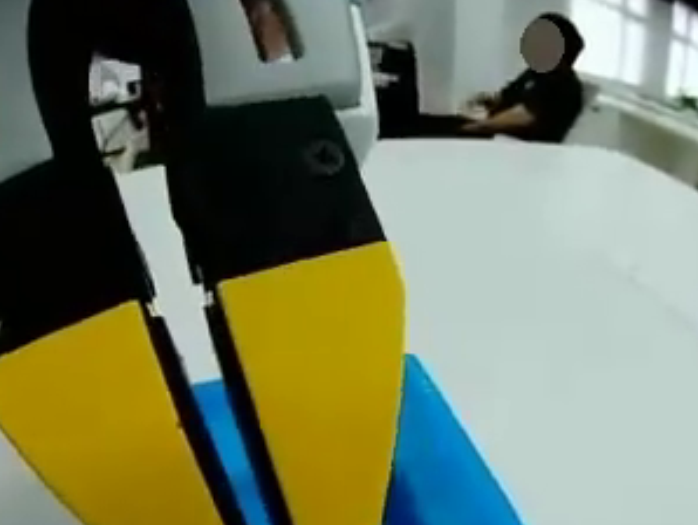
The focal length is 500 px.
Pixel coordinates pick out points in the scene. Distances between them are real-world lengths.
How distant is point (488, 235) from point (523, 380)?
214 mm

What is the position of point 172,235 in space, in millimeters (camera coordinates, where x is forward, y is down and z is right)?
(441, -30, -162)

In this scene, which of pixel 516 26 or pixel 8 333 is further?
pixel 516 26

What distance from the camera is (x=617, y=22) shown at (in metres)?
4.353

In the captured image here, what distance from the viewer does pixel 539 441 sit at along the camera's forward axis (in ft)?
0.736

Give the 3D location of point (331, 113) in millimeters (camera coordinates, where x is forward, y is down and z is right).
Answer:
(61, -19, -2)

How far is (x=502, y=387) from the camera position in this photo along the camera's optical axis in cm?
26.0

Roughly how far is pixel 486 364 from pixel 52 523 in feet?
0.808

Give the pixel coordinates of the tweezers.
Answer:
(249, 521)

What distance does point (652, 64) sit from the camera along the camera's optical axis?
15.473 ft

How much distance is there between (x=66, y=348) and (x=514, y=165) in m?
0.756

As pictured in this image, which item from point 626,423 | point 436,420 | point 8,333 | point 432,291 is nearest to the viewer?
point 8,333

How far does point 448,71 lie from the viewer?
426.3cm

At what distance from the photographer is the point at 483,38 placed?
3.655 meters

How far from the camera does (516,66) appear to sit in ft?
11.947

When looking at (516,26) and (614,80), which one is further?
(614,80)

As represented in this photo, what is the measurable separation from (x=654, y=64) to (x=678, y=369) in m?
6.146

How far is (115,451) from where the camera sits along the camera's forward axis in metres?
0.045
